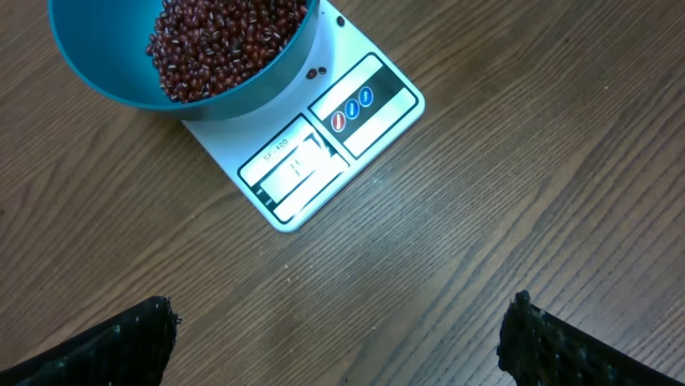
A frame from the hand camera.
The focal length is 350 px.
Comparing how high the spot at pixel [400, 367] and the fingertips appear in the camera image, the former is lower.
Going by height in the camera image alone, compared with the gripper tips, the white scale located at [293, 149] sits higher.
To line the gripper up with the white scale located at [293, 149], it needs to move 3.8 centimetres left.
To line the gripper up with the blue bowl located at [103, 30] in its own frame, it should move 16.3 centimetres left and 6.9 centimetres up.
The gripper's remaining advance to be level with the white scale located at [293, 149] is 18.2 centimetres.
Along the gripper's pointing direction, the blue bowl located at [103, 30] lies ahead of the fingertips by 18.7 centimetres.
